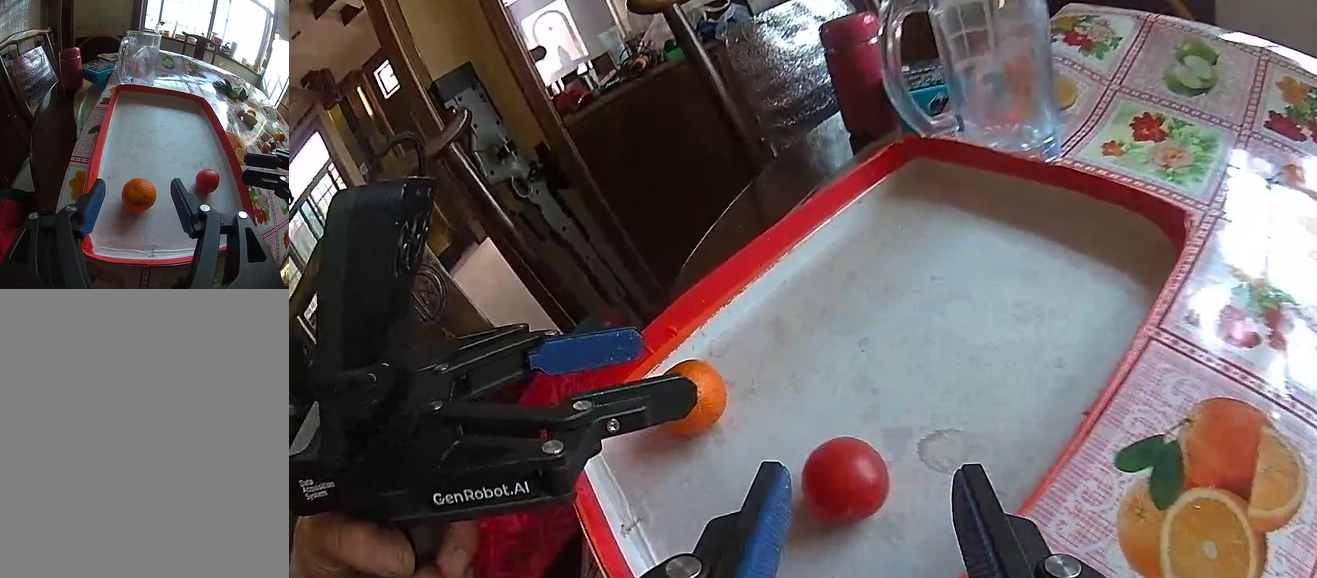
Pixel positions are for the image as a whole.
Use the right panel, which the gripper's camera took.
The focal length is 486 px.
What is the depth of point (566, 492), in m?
0.120
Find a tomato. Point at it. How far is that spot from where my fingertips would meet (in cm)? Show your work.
Where the fingertips would meet: pixel (870, 485), depth ≈ 12.9 cm
Tomato: pixel (845, 479), depth ≈ 16.4 cm
Ahead = object depth − fingertip depth = 16.4 − 12.9 = 3.5 cm
Right of the fingertips ≈ -0.9 cm
Down from the fingertips ≈ 0.8 cm
Distance = √(ahead² + right² + down²) = √(3.5² + (-0.9)² + 0.8²) = 3.7 cm
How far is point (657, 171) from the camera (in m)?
1.067
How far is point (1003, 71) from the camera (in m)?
0.267
